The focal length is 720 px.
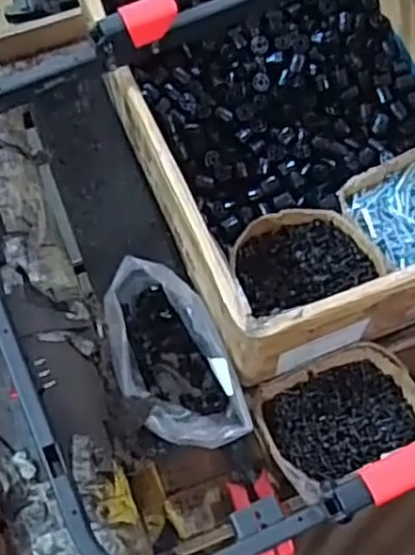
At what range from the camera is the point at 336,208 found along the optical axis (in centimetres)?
81.9

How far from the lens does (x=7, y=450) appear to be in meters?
0.608

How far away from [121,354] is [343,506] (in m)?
0.299

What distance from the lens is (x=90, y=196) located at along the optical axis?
35.42 inches

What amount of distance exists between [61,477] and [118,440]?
14.0cm

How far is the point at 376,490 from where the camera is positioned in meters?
0.513

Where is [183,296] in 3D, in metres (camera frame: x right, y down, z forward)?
(-0.026, 0.020, 0.759)

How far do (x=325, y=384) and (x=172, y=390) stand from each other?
17.0cm

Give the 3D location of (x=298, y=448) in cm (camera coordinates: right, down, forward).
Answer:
(9.5, 17.8, 74.5)

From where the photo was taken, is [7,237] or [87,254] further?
[87,254]

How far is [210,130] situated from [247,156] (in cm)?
6.2

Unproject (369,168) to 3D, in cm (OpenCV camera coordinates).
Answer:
(18.6, -12.5, 83.2)

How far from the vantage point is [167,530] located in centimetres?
77.7

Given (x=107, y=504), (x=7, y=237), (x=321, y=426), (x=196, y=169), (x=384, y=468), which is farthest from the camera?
(x=196, y=169)

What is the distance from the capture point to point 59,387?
62.0 centimetres

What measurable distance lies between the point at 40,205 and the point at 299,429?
13.91 inches

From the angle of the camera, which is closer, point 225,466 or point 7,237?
point 7,237

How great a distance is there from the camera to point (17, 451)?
1.975 ft

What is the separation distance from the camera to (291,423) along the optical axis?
76.6cm

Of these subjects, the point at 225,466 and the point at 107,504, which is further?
the point at 225,466

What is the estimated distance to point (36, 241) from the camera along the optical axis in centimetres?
69.0

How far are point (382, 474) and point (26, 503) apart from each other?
0.285 m

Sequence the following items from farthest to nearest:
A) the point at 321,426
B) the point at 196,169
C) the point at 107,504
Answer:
the point at 196,169 → the point at 321,426 → the point at 107,504
